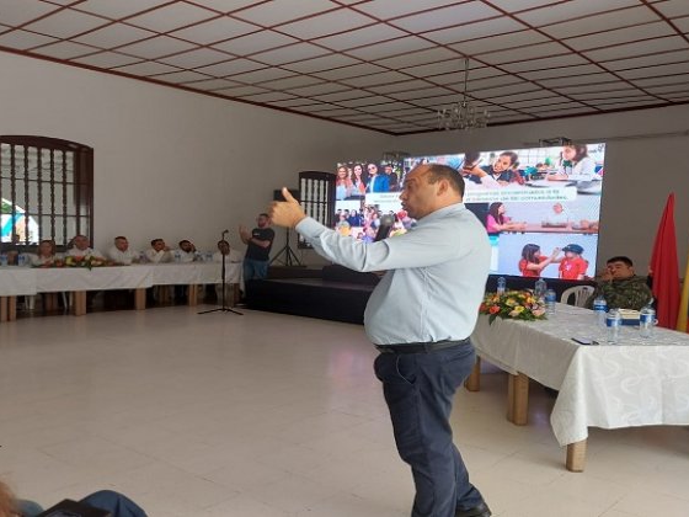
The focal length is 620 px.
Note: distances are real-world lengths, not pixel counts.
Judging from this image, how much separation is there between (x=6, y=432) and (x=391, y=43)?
17.0 feet

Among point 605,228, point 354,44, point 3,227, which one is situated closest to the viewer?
point 354,44

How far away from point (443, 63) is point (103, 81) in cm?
476

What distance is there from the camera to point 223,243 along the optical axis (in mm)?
9214

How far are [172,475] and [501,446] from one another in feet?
5.85

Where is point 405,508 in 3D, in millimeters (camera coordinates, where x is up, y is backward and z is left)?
(-1094, -2689, -267)

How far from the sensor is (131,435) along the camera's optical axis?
141 inches

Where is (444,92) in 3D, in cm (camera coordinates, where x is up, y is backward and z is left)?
(242, -896, -147)

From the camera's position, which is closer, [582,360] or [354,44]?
[582,360]

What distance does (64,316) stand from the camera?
775 centimetres

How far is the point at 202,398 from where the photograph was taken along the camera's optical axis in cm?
437

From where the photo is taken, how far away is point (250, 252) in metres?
9.48

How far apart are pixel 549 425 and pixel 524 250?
4.60 meters

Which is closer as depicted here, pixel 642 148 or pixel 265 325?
pixel 265 325

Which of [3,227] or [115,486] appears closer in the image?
[115,486]

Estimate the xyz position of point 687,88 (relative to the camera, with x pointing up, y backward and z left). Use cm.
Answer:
(230, -809, -462)

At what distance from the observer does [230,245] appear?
10.5 meters

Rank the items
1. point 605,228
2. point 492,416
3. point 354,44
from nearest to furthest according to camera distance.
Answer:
point 492,416 < point 354,44 < point 605,228

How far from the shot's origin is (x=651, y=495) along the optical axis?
283 cm

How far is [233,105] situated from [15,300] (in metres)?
4.59

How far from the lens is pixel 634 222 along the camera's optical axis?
948 centimetres

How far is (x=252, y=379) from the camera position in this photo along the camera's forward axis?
4.90 meters

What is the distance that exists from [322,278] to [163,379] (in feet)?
15.4
